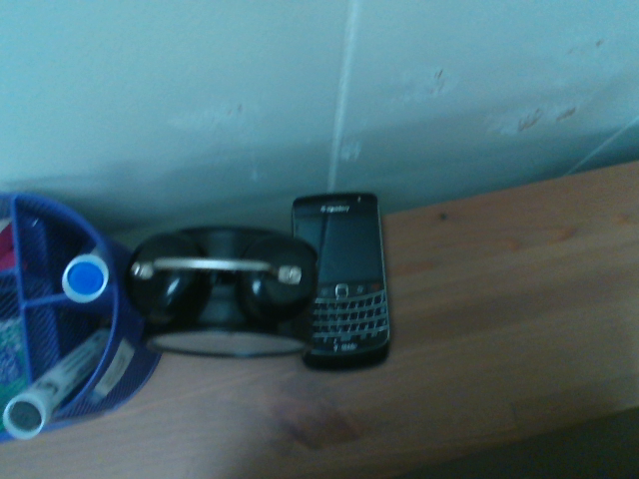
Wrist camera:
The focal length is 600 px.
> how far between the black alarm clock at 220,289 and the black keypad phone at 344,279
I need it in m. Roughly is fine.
0.11 m
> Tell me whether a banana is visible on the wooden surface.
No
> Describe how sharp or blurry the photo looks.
Somewhat blurry and grainy
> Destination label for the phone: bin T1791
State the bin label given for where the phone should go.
T1791
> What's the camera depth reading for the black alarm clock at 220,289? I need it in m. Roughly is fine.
0.31 m
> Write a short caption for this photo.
A black keypad phone lies on a wooden surface beside a dark object with a metal handle and a blue mesh organizer holding markers.
